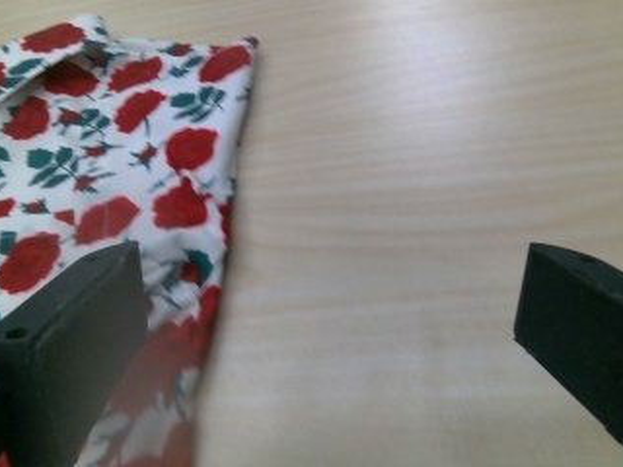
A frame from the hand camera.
Need depth of the spot at pixel (x=559, y=425) from the camera. Report lengths in inches. Answer in a sentence. Seen from the camera, the spot at pixel (x=559, y=425) lies at a depth of 5.0 inches.
Under 6 inches from the camera, the spot at pixel (x=355, y=160)? (yes/no) No.
Along the viewing direction, how far away is the spot at pixel (x=47, y=72)? Report lengths in inches. Answer in a sentence. The spot at pixel (x=47, y=72) is at a depth of 10.5 inches.
Roughly how far is the spot at pixel (x=559, y=425) from the spot at pixel (x=542, y=53) in the actual scene? Report lengths in inches. Answer in a sentence. The spot at pixel (x=542, y=53) lies at a distance from the spot at pixel (x=559, y=425) of about 7.4 inches.
Of the spot at pixel (x=546, y=76) and the spot at pixel (x=294, y=259), which lies nearer to the camera? Answer in a sentence. Looking at the spot at pixel (x=546, y=76) and the spot at pixel (x=294, y=259), the camera sits closer to the spot at pixel (x=294, y=259).
Pick the farther one: the spot at pixel (x=542, y=53) or the spot at pixel (x=139, y=55). Answer in a sentence. Of the spot at pixel (x=542, y=53) and the spot at pixel (x=139, y=55), the one sitting further away is the spot at pixel (x=139, y=55).
